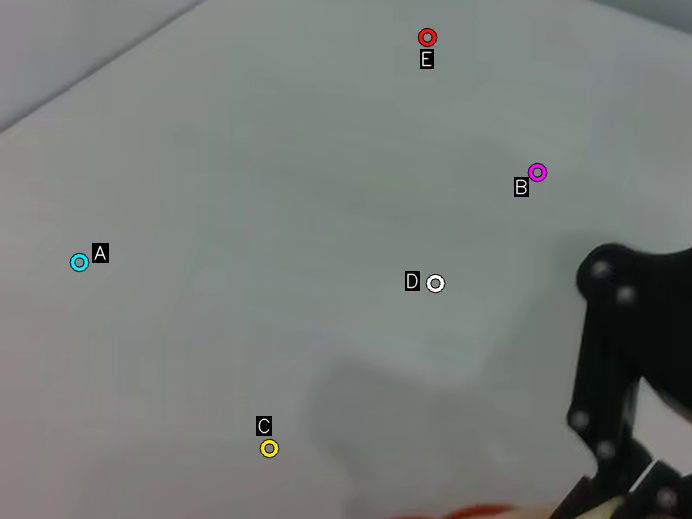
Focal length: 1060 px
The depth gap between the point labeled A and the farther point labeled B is 14 centimeters.
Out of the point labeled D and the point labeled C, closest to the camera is the point labeled C.
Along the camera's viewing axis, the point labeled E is 71 centimeters out.
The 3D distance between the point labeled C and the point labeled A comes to 12 centimeters.
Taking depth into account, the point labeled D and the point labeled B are 14 centimeters apart.
